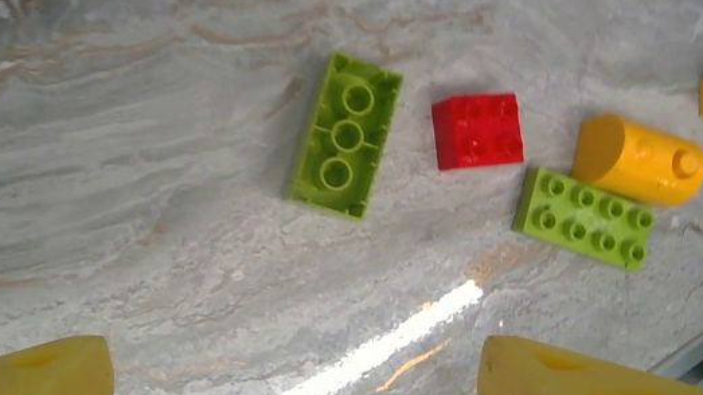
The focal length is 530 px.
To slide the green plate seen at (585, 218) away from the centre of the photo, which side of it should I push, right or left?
left
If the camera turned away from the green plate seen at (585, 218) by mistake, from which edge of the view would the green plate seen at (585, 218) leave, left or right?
right
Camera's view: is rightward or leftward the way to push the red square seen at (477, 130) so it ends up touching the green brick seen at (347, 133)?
leftward
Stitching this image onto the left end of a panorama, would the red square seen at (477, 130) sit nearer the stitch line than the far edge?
yes
